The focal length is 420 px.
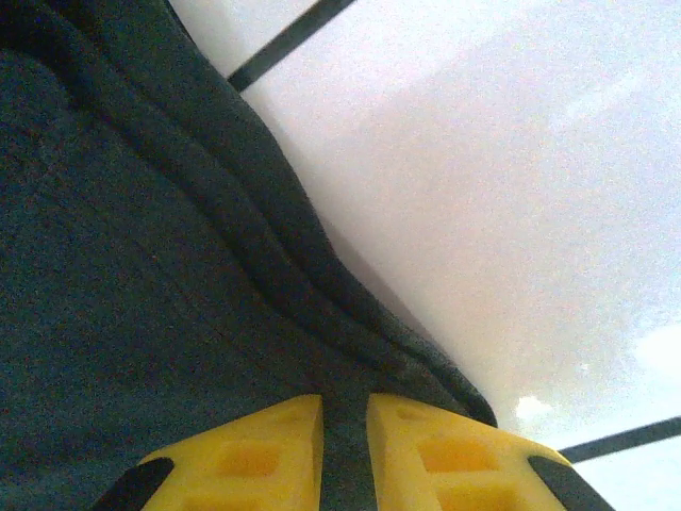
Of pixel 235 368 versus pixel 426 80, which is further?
pixel 235 368

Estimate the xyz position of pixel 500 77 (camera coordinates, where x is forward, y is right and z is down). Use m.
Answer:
(0.070, 0.027, -0.031)

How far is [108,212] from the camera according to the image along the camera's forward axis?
0.284 ft

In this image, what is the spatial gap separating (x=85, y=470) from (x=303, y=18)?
132mm

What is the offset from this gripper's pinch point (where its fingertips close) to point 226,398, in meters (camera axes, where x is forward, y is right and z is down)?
(0.006, -0.029, -0.002)

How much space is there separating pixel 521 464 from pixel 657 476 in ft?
0.147

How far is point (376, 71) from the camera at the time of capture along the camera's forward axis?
0.074 meters

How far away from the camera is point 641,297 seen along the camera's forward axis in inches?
2.92

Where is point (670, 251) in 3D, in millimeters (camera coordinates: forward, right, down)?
(71, 56, -1)

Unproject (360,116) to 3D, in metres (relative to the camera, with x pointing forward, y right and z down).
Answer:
(0.077, 0.004, -0.026)

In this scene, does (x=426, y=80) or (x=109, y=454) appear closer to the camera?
(x=426, y=80)

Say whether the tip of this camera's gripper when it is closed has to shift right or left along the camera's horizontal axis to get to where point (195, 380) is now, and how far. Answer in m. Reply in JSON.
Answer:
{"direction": "left", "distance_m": 0.036}

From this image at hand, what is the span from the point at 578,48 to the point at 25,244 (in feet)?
0.376

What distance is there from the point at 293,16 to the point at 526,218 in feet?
0.182

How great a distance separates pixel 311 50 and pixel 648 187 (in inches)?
2.46

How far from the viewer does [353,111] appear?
0.254 feet

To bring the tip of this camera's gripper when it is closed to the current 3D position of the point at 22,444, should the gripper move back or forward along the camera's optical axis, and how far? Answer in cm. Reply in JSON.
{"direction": "forward", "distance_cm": 2.6}

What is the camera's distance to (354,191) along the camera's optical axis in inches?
3.22

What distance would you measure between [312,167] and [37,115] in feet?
0.182

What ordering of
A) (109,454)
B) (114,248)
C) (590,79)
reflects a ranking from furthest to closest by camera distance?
(109,454), (114,248), (590,79)

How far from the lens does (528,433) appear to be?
87 mm

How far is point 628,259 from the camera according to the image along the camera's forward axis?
0.073 meters

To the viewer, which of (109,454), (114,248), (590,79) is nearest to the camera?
(590,79)

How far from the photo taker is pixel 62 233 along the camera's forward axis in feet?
0.294

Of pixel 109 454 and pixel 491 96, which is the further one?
pixel 109 454

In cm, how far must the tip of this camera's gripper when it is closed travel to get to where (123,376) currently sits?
5.5

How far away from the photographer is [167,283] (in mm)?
91
